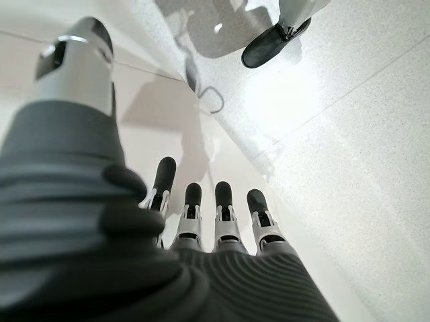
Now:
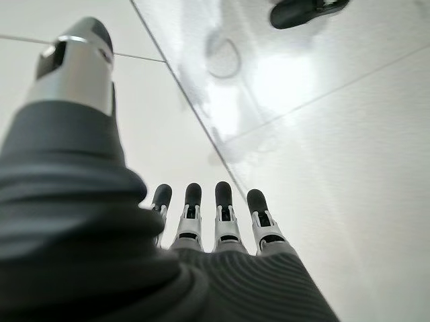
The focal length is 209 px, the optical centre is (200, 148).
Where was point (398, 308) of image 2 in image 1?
out of view
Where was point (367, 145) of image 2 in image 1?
[414, 132]
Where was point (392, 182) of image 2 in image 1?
out of view
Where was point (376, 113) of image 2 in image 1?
[415, 96]
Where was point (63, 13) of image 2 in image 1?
hidden
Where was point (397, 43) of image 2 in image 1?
[419, 22]
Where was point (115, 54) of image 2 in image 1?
[147, 74]
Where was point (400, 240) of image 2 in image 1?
out of view
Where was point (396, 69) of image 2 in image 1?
[425, 48]
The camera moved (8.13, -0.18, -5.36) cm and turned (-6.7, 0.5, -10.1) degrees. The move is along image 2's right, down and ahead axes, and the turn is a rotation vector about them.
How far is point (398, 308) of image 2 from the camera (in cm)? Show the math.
Match in image 1: out of view, so can't triangulate
Depth by eye ~ 77.6 cm
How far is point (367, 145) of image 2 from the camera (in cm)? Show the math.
Match in image 1: (414, 132)
Lens distortion: too large to triangulate
Depth by eye ~ 62.9 cm
